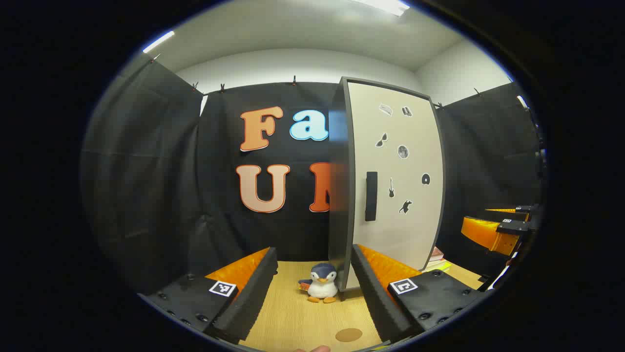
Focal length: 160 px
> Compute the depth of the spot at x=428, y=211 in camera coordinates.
44.6 cm
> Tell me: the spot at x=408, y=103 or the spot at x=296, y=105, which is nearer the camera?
the spot at x=408, y=103
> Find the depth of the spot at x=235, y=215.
94.2 cm
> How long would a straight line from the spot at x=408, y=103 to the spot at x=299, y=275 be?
110.6 cm
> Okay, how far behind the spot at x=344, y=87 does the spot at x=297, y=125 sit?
54.1 cm
